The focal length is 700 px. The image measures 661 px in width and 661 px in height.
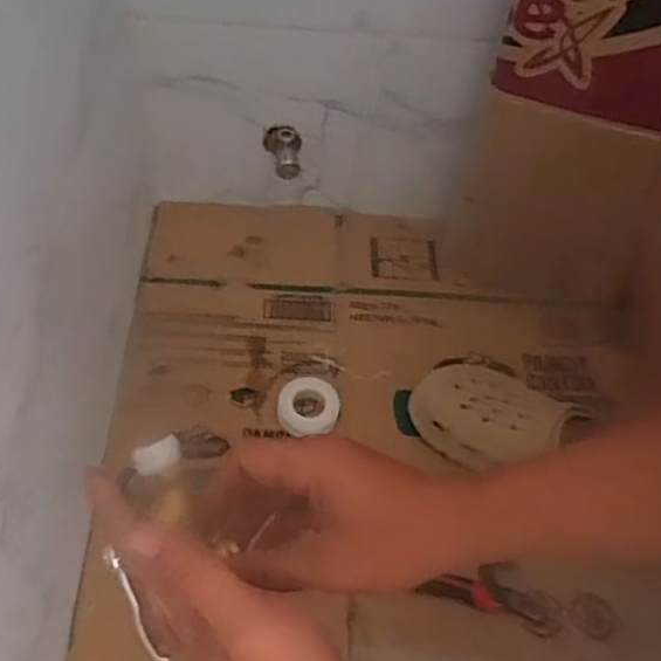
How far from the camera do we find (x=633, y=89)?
68.0 cm

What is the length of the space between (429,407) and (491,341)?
0.176 m

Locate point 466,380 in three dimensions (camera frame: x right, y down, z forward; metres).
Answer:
(0.147, 0.053, 0.772)

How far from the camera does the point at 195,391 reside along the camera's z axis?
2.597ft

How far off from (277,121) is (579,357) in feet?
1.558

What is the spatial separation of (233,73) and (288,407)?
1.291 feet

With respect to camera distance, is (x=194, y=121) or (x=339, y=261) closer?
(x=194, y=121)

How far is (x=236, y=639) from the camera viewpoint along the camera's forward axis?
0.978 ft

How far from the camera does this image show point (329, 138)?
2.916 feet

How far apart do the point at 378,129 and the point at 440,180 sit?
4.66 inches

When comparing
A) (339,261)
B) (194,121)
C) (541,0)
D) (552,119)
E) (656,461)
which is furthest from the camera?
(339,261)

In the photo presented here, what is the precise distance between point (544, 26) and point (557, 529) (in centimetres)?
50.9

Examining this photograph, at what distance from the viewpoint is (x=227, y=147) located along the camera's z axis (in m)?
0.882

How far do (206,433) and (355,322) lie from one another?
23.8 centimetres

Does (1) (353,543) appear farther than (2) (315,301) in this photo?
No

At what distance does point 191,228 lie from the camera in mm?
919

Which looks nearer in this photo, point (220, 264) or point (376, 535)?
point (376, 535)

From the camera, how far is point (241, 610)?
0.302 meters

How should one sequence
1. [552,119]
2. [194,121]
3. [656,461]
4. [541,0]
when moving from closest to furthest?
[656,461] → [541,0] → [552,119] → [194,121]

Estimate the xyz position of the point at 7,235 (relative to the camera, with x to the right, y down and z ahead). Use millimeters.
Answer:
(-213, -63, 451)

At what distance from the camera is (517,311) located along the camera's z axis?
907 mm

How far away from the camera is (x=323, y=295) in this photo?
90.5cm

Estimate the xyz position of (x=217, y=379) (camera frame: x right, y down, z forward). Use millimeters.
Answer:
(-131, 55, 805)
